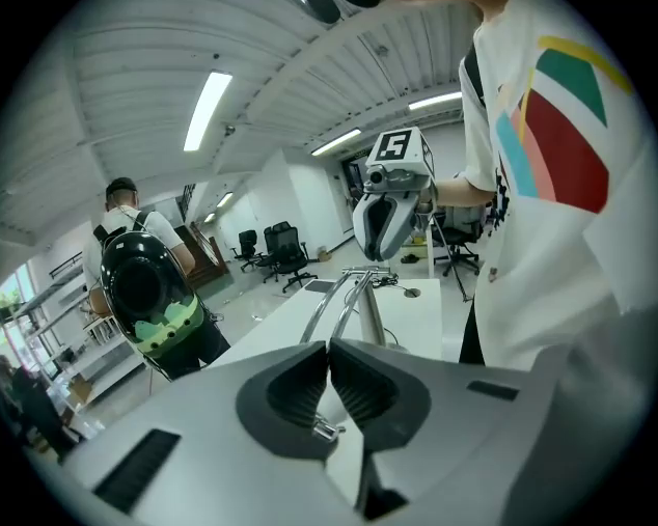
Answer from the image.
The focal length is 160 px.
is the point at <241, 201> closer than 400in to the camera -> yes
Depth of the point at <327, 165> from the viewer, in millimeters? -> 4323mm
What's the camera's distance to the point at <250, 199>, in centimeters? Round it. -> 412cm
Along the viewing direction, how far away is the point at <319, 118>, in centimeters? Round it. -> 239cm
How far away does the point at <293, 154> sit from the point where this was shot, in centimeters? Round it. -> 327cm
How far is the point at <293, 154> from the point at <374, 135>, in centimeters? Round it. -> 233cm
